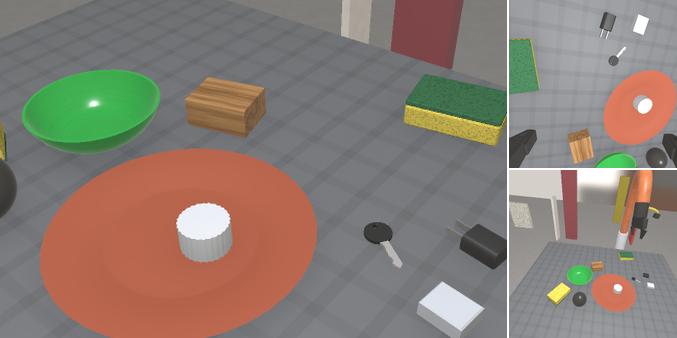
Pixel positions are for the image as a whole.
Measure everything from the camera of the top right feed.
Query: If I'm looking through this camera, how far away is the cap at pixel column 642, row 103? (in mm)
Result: 383
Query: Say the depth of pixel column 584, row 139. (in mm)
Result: 366
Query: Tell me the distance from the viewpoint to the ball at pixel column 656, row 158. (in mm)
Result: 444
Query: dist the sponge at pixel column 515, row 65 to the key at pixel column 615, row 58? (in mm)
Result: 204
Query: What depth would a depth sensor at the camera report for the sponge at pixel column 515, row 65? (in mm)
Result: 271
